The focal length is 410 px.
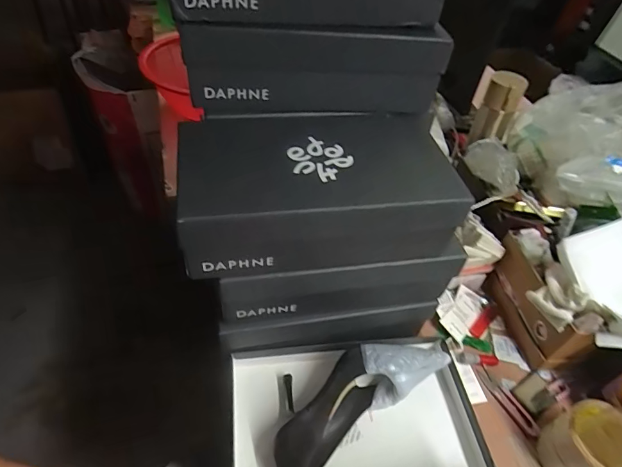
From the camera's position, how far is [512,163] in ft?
2.346

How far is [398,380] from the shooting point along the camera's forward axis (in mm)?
509

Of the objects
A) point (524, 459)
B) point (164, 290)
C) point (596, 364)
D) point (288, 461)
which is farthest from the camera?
point (164, 290)

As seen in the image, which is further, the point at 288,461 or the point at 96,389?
the point at 96,389

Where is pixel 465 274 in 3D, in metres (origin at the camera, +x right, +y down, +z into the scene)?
(0.251, 0.066, 0.669)

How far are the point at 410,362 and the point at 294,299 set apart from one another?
0.169 m

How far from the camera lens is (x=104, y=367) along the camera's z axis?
126.8 cm

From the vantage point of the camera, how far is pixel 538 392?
580 mm

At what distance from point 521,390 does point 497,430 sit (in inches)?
2.96

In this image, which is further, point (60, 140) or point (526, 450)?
point (60, 140)

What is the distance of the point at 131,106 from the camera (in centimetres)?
123.7

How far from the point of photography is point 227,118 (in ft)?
1.600

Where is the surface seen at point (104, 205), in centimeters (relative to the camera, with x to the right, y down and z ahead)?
(-79.3, -10.7, 158.1)

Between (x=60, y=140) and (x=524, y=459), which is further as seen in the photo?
(x=60, y=140)

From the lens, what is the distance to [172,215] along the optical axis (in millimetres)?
1517

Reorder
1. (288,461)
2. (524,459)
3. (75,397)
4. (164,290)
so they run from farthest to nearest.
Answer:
(164,290), (75,397), (524,459), (288,461)

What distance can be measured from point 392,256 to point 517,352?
306mm

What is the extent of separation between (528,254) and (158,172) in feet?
3.884

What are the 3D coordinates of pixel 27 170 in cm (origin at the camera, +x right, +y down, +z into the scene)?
(-113.3, -25.0, 164.9)

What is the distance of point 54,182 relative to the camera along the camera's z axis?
163.4 cm

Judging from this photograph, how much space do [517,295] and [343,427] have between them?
33.9 cm

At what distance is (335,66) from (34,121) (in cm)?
152.9

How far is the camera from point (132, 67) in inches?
56.46
